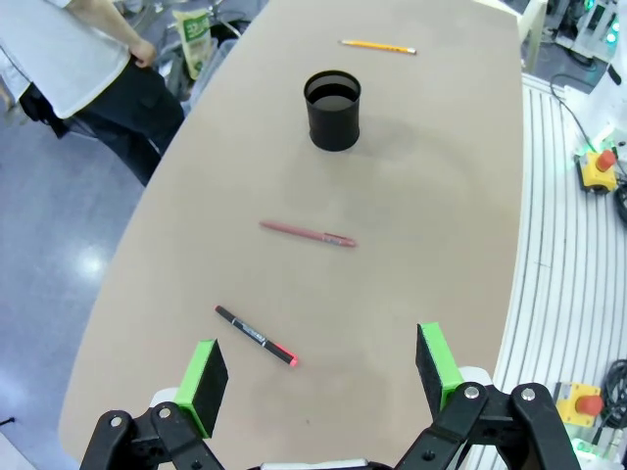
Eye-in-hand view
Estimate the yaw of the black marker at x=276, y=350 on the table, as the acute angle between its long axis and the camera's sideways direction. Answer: 32 degrees
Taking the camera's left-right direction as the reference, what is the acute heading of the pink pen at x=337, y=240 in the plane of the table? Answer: 16 degrees
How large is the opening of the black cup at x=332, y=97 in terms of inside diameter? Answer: 0.076 m
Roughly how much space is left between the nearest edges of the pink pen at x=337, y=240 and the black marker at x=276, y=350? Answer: 0.131 m
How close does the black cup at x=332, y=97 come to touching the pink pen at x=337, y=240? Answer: 0.132 m
